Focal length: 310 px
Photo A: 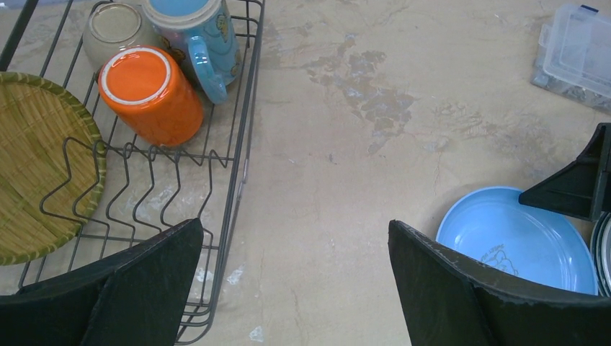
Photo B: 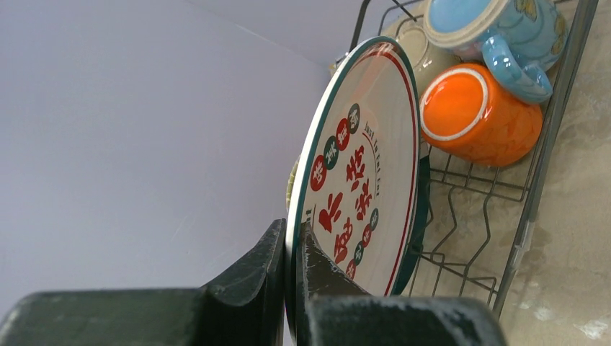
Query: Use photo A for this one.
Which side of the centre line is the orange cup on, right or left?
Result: left
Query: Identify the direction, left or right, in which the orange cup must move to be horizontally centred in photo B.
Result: left
